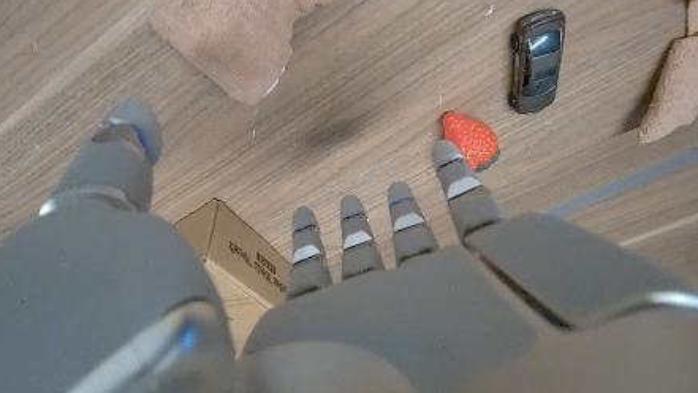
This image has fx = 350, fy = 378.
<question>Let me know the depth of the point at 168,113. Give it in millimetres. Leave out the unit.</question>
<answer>270</answer>
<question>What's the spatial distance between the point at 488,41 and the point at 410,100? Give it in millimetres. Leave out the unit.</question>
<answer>66</answer>
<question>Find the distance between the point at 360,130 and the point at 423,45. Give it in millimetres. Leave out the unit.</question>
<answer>79</answer>
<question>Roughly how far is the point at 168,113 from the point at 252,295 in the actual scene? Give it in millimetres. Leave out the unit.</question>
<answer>163</answer>
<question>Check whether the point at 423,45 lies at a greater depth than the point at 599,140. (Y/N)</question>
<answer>N</answer>
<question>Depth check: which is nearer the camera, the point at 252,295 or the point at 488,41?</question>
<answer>point at 488,41</answer>
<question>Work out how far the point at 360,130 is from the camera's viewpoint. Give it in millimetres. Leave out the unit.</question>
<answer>305</answer>
